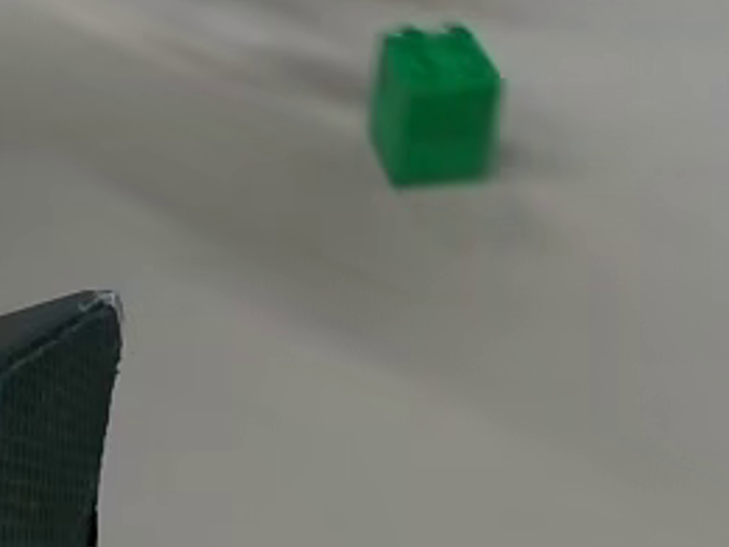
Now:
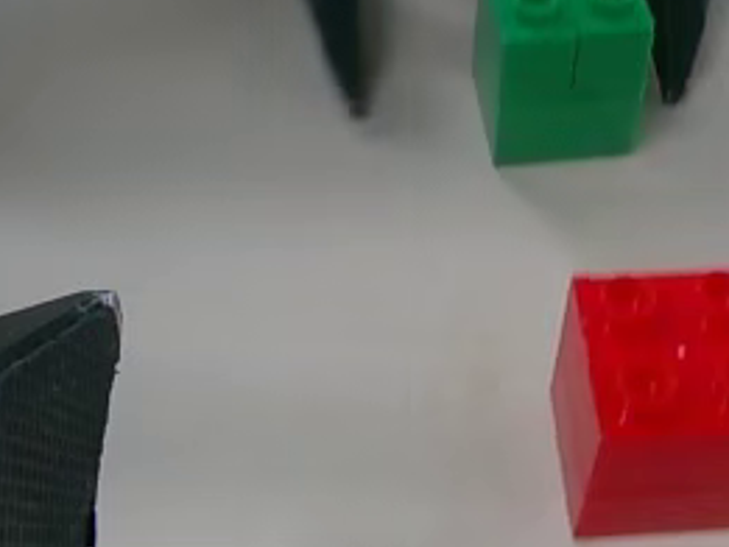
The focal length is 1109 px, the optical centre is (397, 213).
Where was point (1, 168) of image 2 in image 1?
out of view
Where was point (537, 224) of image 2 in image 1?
out of view
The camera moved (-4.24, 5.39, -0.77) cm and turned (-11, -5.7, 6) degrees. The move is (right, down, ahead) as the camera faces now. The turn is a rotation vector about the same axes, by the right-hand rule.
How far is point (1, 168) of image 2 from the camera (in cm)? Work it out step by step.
Match in image 1: out of view, so can't triangulate
Depth by eye ≈ 24.5 cm
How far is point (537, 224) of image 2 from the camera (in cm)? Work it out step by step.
Match in image 1: out of view, so can't triangulate
Depth by eye ≈ 23.3 cm
